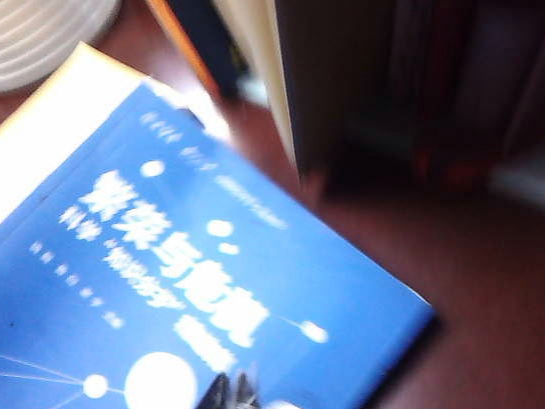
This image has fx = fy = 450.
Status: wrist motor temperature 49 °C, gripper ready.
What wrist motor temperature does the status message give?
49 °C

in the picture how much farther away the point at (35, 137) is than the point at (176, 297)
Around 12.4 cm.

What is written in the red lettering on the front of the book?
The lettering is white, not red, and too blurry to read.

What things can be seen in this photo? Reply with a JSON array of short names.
["book with white lettering", "ridged white round object", "other books or boards standing upright", "reddish-brown surface", "dark gripper tip"]

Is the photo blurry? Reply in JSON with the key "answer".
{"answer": "yes"}

Quick check: how far is the point at (176, 297) from the point at (35, 137)?
Around 20.4 cm.

